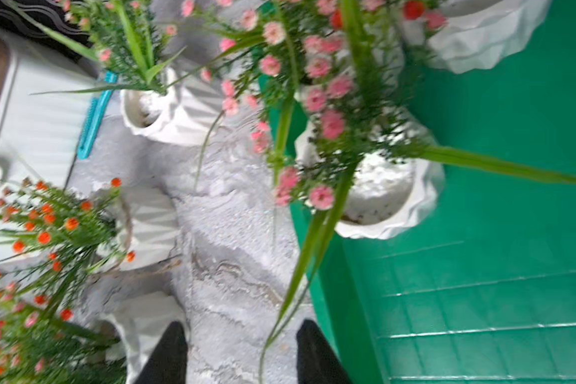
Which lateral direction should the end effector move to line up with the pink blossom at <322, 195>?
right
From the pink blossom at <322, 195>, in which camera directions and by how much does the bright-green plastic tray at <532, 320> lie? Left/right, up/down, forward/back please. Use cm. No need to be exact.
15 centimetres right / 8 centimetres down / 7 centimetres forward
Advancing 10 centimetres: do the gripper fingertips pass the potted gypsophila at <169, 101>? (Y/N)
N
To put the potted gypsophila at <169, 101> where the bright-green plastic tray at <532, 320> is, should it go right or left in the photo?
right
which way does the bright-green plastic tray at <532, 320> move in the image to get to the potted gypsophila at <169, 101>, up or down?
up
